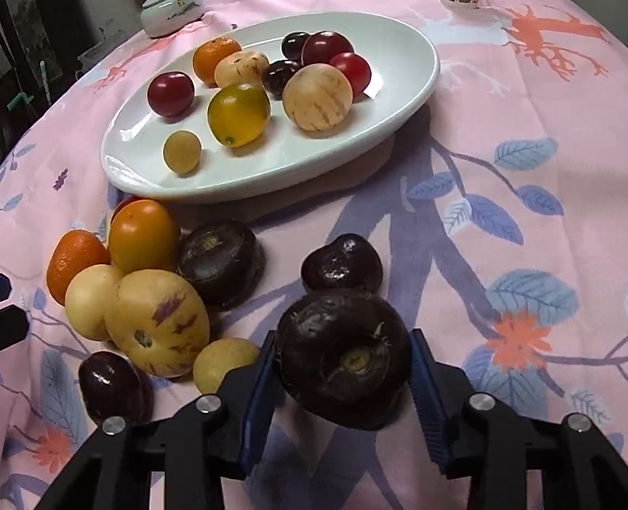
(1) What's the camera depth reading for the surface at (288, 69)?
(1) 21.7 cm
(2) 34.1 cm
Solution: (1) 21.7 cm
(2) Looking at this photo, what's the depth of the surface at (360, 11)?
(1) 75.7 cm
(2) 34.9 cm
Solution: (2) 34.9 cm
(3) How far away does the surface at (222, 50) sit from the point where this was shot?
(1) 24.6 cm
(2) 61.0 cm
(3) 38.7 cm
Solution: (1) 24.6 cm
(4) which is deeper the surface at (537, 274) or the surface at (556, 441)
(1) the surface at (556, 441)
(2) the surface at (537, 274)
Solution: (2) the surface at (537, 274)
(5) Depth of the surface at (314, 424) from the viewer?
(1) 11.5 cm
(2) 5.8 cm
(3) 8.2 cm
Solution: (1) 11.5 cm
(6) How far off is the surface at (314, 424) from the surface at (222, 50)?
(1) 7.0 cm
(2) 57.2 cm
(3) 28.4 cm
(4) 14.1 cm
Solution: (3) 28.4 cm
